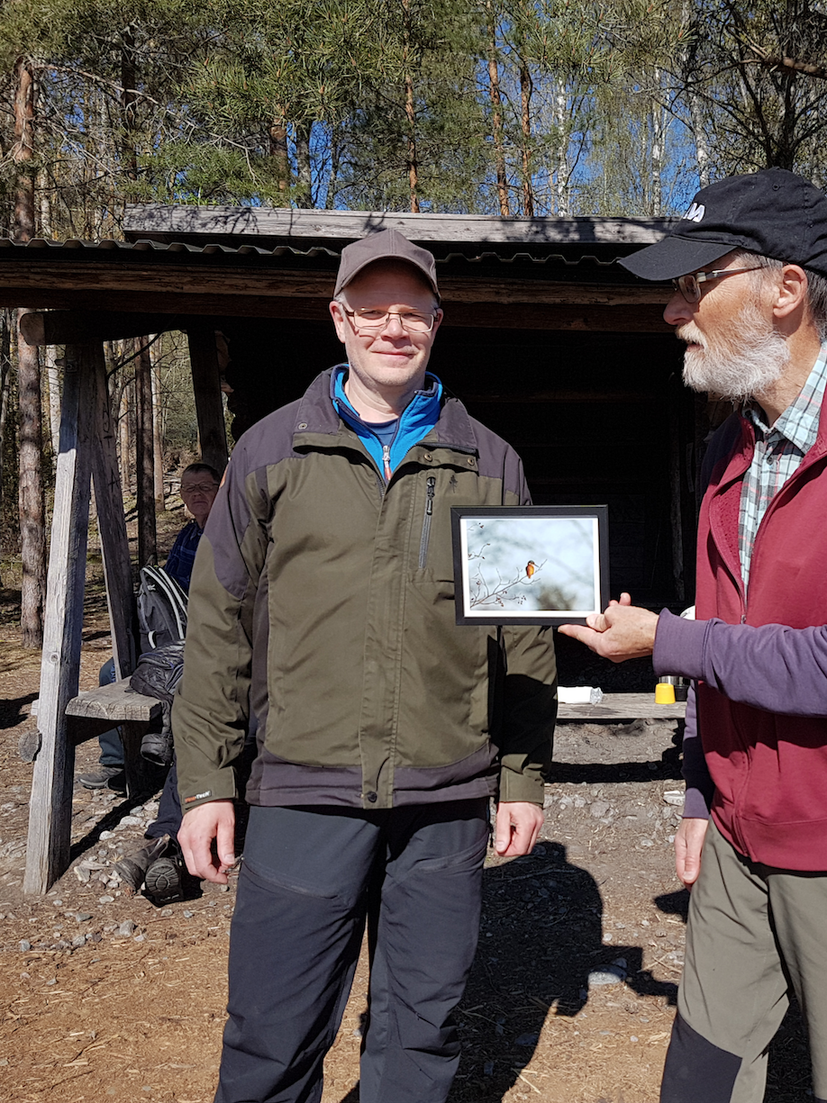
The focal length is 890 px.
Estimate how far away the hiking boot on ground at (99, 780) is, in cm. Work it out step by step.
Edges: (77, 777), (126, 782)
Real size ≈ 32.4 cm
Size in the image = √((126 - 77)² + (782 - 777)²) = 49 px
Distance from the camera = focal length · real size / size in the image = 890 · 32.4 / 49 = 588.5 cm
